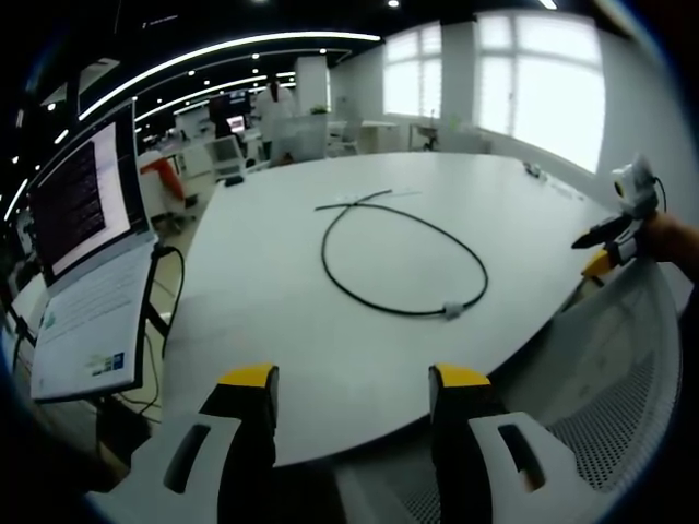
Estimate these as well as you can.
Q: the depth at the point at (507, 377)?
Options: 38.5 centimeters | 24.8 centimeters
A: 24.8 centimeters
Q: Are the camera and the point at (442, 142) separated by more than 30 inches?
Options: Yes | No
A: Yes
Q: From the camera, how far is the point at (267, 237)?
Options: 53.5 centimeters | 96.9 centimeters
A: 53.5 centimeters
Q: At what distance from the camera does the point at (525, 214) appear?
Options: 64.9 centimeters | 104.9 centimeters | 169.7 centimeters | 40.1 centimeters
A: 64.9 centimeters
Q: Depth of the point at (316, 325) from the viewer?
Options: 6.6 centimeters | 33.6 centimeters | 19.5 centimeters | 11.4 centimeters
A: 33.6 centimeters
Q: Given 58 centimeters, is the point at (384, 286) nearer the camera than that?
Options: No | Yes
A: Yes
